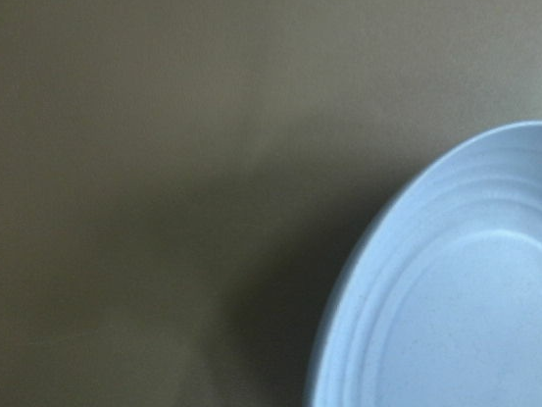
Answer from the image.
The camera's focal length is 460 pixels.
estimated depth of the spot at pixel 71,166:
16.6 cm.
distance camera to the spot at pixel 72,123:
16.5 cm.
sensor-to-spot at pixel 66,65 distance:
16.4 cm.
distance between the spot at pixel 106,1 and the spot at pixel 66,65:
2.8 cm.
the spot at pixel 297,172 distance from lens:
19.1 cm.
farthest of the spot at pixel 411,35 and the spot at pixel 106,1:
The spot at pixel 411,35.
